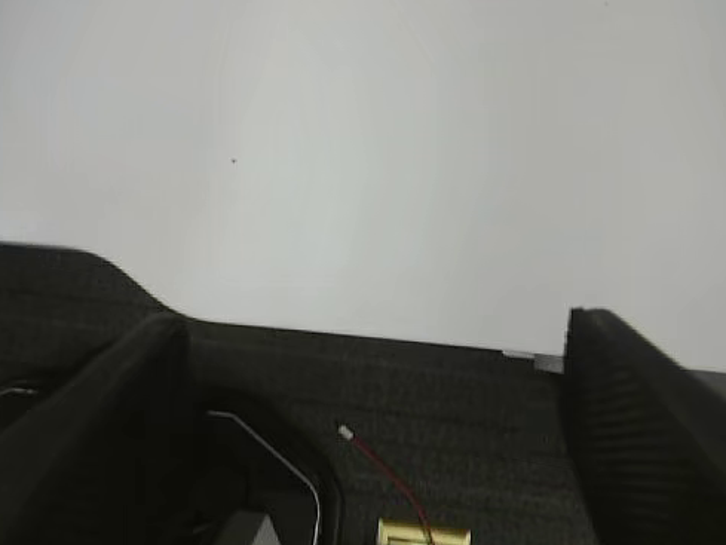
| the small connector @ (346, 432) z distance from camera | 92 cm |
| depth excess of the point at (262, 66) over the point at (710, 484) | 24 cm |
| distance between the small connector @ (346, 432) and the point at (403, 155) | 66 cm |
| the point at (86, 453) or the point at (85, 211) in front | the point at (86, 453) |
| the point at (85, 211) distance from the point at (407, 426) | 67 cm |
